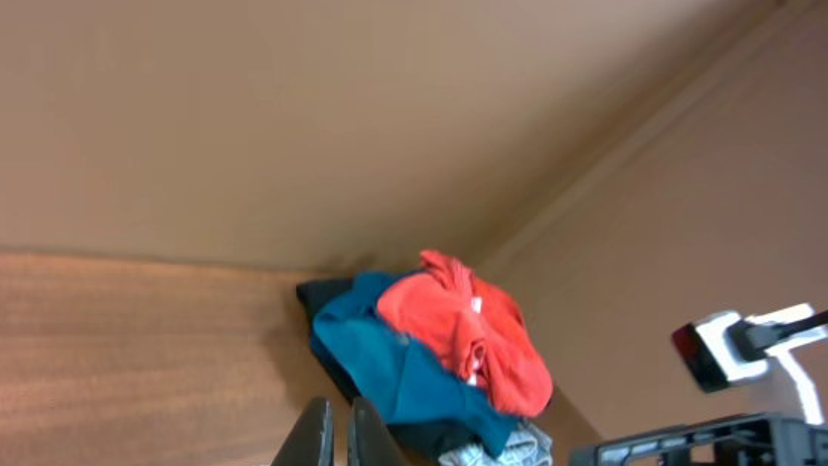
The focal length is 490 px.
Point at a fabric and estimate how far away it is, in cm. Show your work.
Pixel: (440, 306)
Edges: (407, 277), (551, 391)
Size in the image = √((551 − 407)² + (391 − 277)²) = 184 px
Real size ≈ 20.1 cm
Distance from the camera = focal length × real size ÷ size in the image = 490 × 20.1 ÷ 184 = 53.5 cm
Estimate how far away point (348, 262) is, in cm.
70.5
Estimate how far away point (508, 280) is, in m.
0.883
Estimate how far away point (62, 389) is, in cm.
36.1
